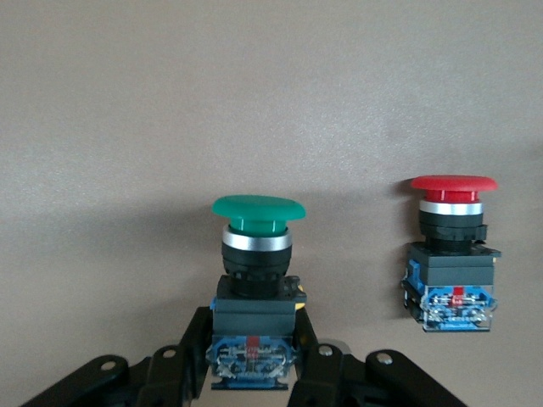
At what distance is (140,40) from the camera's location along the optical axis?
0.584 feet

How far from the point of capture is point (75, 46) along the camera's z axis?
179 millimetres

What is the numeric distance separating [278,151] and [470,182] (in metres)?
0.10

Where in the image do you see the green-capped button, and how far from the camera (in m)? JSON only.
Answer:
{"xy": [256, 271], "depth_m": 0.131}

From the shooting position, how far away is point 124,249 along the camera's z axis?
189 millimetres

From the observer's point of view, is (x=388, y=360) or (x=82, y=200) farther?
(x=82, y=200)

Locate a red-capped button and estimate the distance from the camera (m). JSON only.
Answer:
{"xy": [450, 255], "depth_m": 0.159}

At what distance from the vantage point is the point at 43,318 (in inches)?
7.64

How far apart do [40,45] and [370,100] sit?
0.18m

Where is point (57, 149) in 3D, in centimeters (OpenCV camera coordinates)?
(-12.3, -3.1, 18.5)

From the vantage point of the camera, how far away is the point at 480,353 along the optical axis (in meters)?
0.19

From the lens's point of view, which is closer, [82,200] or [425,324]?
[425,324]

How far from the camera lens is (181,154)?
0.18 metres

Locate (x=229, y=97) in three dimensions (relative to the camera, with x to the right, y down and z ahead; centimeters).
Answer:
(-2.4, -5.9, 18.0)

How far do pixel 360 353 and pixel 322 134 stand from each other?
0.13m

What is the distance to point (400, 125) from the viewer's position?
0.18 m

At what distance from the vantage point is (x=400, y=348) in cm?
19.0

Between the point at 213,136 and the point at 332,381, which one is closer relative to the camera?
the point at 332,381
